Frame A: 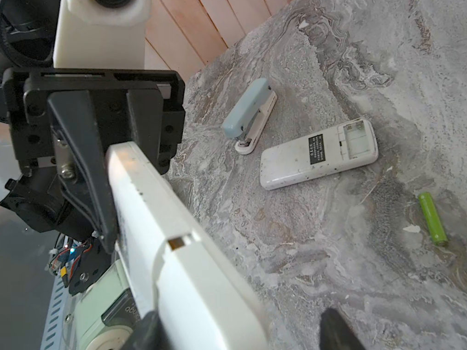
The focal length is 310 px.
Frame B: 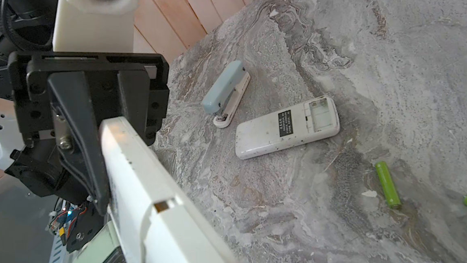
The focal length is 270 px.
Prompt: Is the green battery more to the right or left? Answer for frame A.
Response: right

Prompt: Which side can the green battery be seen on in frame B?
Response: right

